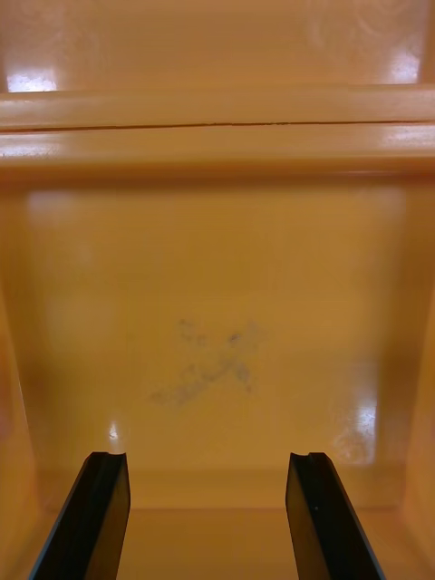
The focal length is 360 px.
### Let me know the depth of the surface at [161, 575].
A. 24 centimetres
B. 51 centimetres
A. 24 centimetres

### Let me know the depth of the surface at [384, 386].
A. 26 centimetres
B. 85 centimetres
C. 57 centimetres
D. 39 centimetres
A. 26 centimetres

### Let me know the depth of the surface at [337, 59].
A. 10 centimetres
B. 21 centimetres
B. 21 centimetres

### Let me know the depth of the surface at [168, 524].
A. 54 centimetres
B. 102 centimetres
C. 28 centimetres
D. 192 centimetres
C. 28 centimetres

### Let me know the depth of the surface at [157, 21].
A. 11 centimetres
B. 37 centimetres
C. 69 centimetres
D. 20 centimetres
D. 20 centimetres

